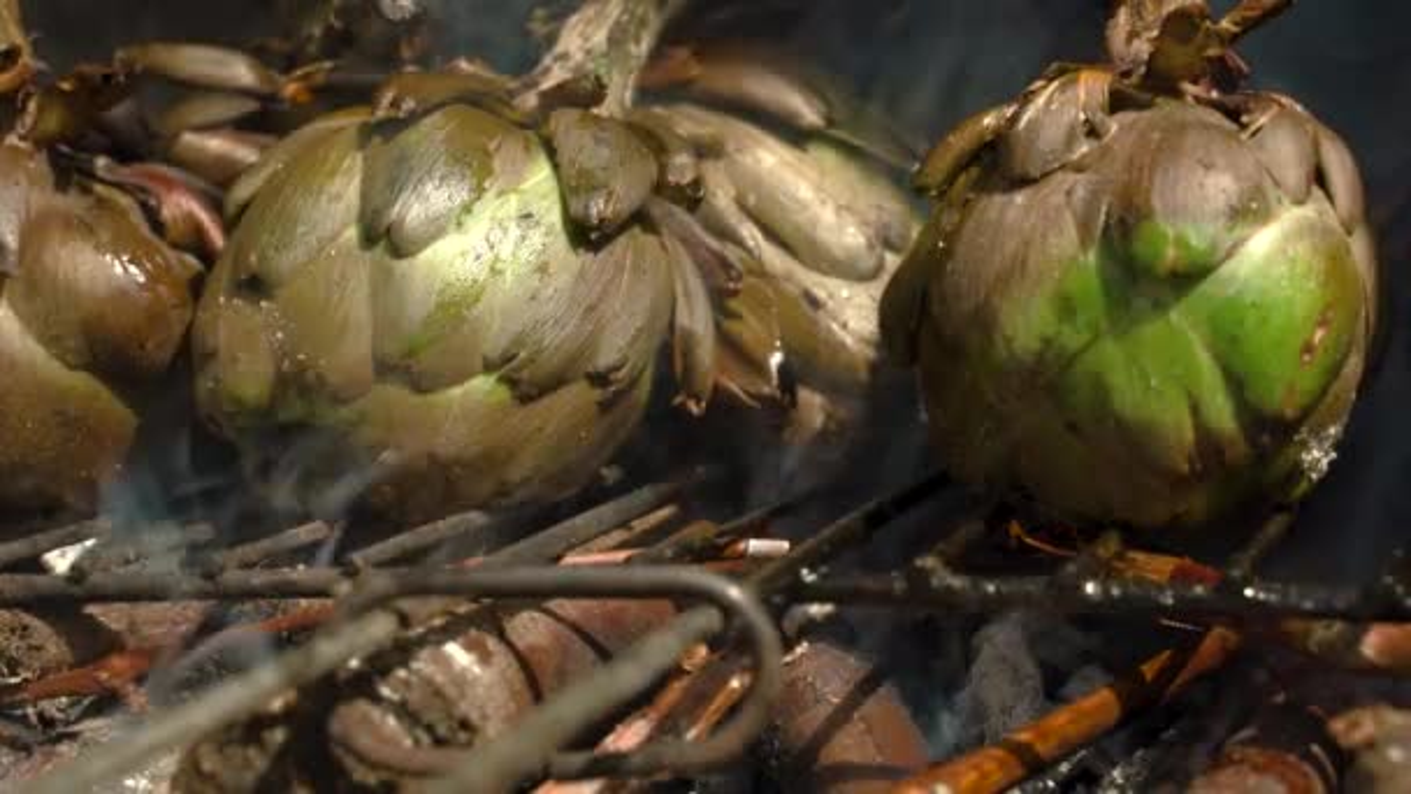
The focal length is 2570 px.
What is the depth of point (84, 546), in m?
0.54
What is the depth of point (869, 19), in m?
0.60
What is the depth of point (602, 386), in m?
0.51
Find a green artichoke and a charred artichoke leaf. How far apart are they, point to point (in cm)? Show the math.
Green artichoke: at (435, 307), depth: about 49.1 cm
Charred artichoke leaf: at (692, 330), depth: about 51.6 cm
Gap in the image plane: about 4.9 cm
Depth gap = 51.6 - 49.1 = 2.5 cm
Total distance = sqrt(gap in the image plane^2 + depth gap^2) = sqrt(4.9^2 + 2.5^2) = 5.5 cm
